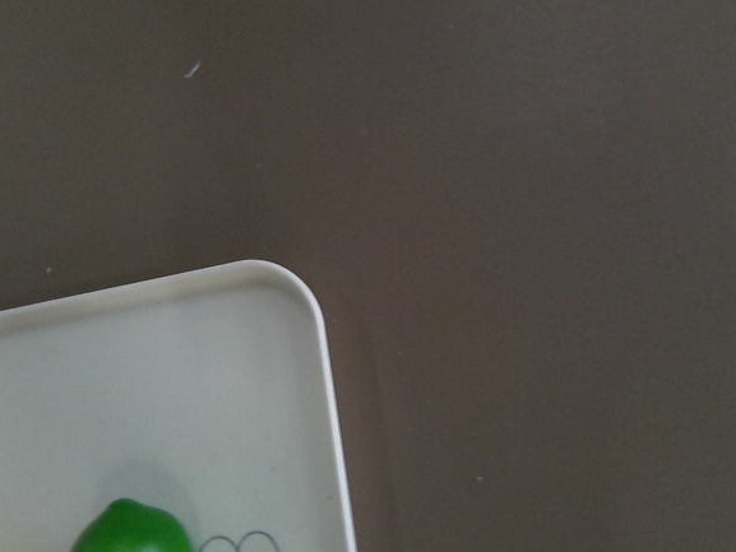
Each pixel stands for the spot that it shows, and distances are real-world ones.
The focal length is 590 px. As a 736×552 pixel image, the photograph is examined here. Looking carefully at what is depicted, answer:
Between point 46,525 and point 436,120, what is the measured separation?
0.27 m

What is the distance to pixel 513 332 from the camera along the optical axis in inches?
9.74

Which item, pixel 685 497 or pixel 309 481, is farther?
pixel 309 481

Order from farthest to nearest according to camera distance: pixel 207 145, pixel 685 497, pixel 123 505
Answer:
pixel 207 145 → pixel 123 505 → pixel 685 497

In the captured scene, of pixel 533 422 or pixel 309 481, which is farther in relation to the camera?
pixel 309 481

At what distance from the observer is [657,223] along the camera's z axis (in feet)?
0.78

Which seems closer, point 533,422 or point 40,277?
point 533,422

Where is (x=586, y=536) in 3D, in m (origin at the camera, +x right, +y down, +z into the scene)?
(0.088, 0.105, 0.236)

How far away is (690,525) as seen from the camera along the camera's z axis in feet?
0.75

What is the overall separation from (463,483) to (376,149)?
15.1 cm

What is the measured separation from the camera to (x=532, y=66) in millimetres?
251

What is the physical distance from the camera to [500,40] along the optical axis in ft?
0.84

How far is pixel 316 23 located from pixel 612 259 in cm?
17.0

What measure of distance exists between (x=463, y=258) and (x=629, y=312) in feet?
0.23

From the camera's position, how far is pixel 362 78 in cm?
26.9

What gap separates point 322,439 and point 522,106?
0.17 m

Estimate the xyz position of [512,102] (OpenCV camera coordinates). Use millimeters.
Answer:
(62, -74, 252)

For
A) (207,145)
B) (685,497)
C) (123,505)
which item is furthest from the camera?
(207,145)

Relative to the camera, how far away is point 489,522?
0.25 meters

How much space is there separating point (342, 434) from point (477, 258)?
9.8 centimetres

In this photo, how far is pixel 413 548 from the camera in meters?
0.25

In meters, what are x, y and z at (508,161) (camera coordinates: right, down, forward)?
(0.060, -0.049, 0.252)

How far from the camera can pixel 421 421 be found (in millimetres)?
255
